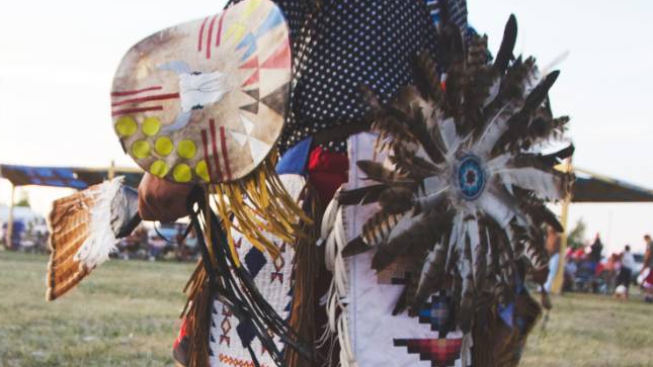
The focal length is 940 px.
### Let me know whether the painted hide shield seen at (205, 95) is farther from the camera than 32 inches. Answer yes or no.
yes

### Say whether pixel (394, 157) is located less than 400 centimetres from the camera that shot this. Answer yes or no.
yes

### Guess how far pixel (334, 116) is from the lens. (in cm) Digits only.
221.5

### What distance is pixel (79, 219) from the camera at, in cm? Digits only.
269.9

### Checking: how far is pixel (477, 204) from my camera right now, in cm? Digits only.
201.6

